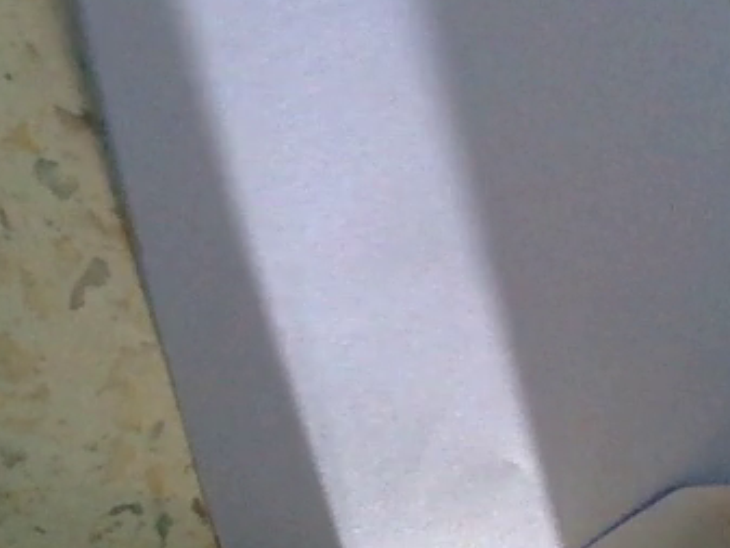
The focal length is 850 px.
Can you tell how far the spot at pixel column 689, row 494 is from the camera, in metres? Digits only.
0.129
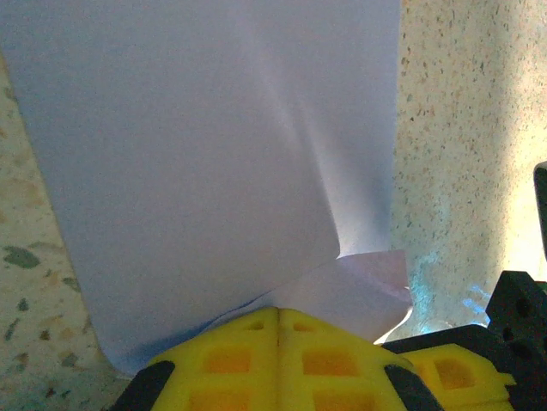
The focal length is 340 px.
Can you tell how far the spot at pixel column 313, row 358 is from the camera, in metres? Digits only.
0.071
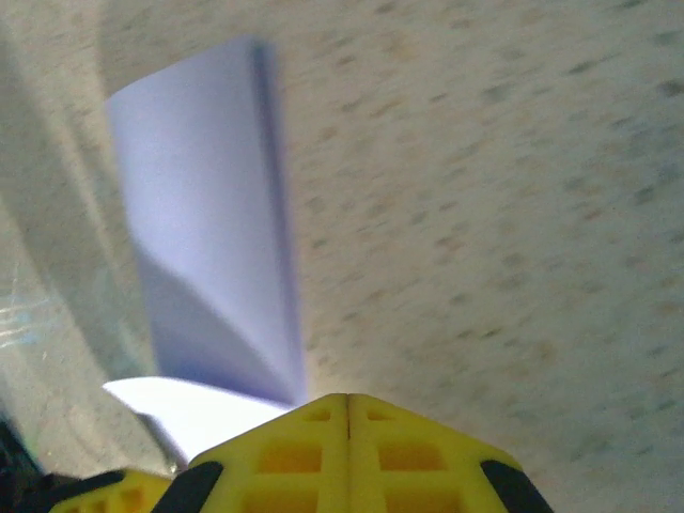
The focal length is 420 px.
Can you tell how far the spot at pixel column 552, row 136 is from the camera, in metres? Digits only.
0.076
